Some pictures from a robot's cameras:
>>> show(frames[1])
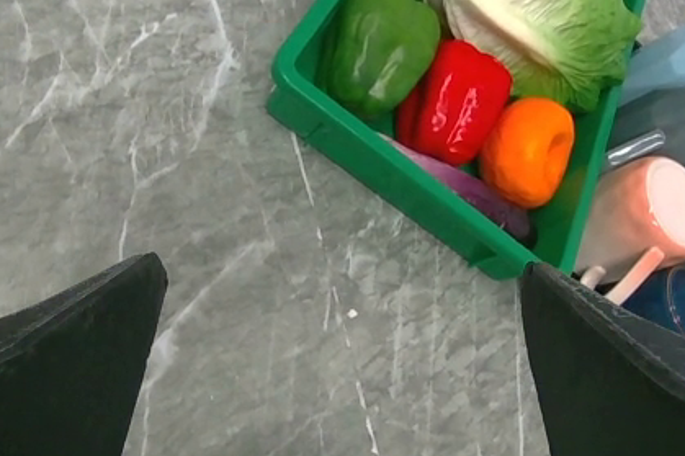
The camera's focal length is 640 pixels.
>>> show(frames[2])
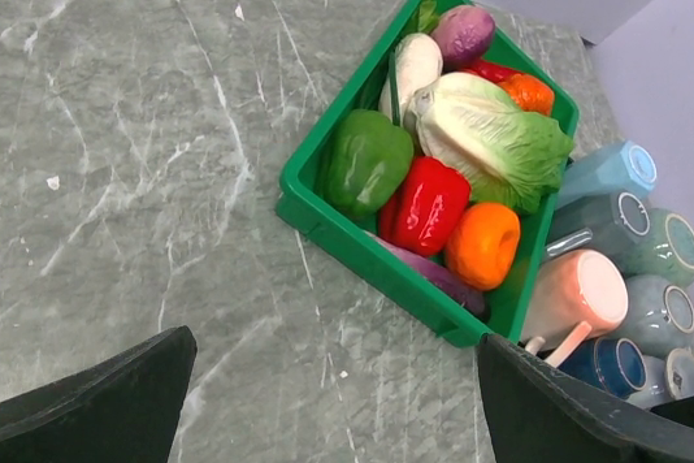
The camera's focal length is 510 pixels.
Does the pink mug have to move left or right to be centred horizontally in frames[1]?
left
